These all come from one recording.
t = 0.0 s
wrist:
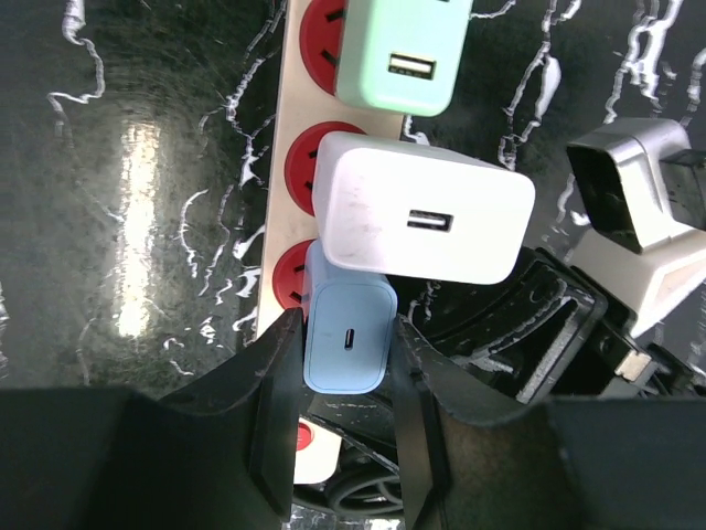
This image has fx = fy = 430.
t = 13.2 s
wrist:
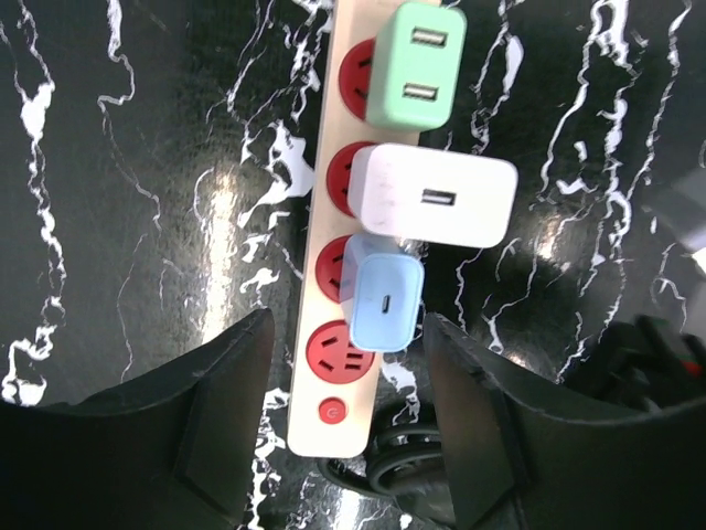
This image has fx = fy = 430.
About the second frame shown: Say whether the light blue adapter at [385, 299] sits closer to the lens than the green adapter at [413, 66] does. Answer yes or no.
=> No.
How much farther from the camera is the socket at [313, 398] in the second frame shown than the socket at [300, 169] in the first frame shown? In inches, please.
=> 2.8
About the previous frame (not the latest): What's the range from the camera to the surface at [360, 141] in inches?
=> 4.9
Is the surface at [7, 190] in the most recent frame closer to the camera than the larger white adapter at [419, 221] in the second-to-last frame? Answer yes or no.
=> No.
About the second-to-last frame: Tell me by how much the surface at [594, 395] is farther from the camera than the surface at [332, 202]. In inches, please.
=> 1.3
